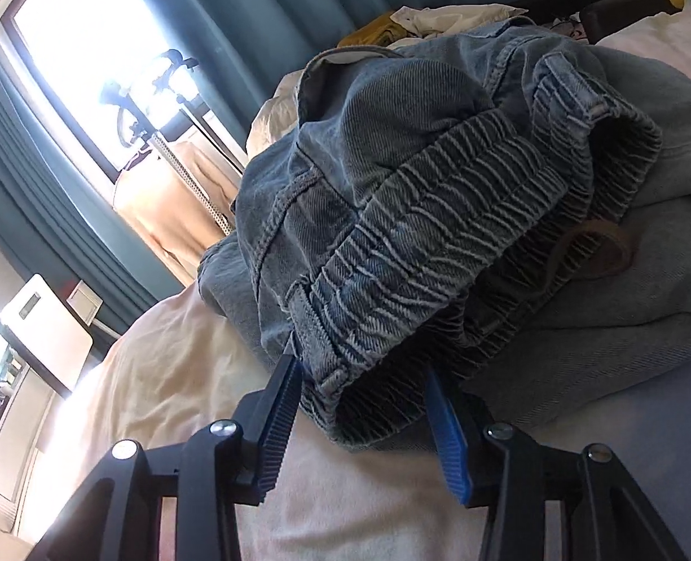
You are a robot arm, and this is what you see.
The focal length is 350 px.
(1) How much larger is the depth of pixel (234, 335) than that of pixel (437, 366)?
Solution: approximately 7.0 inches
(2) Can you tell how far pixel (64, 279) is from the camera?
Solution: approximately 49.8 inches
(3) depth from camera for pixel (247, 81)
Solution: approximately 41.0 inches
